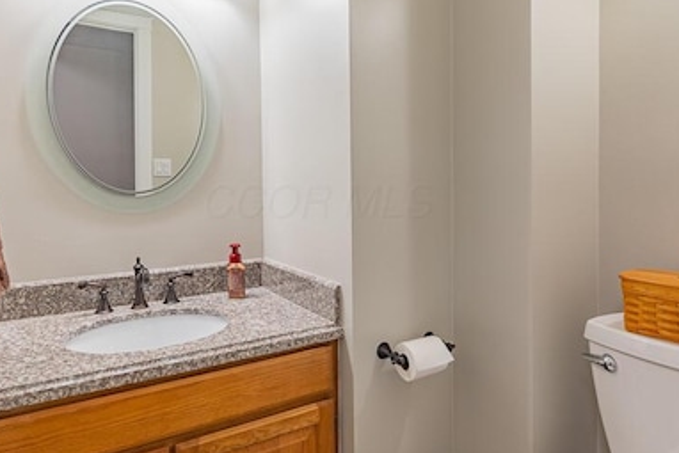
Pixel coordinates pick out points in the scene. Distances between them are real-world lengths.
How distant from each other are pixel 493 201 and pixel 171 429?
1066mm

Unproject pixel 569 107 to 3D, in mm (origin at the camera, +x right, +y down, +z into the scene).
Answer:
(669, -353, 1365)

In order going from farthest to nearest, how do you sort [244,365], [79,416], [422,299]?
[422,299]
[244,365]
[79,416]

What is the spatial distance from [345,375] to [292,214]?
58 centimetres

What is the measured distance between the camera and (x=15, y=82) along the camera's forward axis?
139 cm

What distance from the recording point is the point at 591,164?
56.8 inches

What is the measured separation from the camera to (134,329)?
4.82ft

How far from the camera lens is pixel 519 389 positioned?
1.36 m

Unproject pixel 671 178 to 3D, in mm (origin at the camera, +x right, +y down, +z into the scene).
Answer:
(921, -139, 1329)

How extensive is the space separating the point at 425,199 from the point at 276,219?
0.59 m

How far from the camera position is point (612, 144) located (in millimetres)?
1433

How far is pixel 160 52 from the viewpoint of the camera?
160 cm

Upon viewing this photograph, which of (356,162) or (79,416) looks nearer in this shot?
(79,416)

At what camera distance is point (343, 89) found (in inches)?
51.9

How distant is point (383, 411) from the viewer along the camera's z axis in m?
1.44

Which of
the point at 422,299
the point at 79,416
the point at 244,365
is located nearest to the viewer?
the point at 79,416

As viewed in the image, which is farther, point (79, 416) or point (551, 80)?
point (551, 80)

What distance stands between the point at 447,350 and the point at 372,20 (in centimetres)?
100

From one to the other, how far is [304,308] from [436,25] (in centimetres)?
101

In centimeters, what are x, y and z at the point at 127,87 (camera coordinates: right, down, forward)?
(-75, -49, 156)

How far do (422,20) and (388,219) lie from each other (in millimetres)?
634

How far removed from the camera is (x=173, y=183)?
1.65 m

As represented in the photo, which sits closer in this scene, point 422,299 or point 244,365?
point 244,365
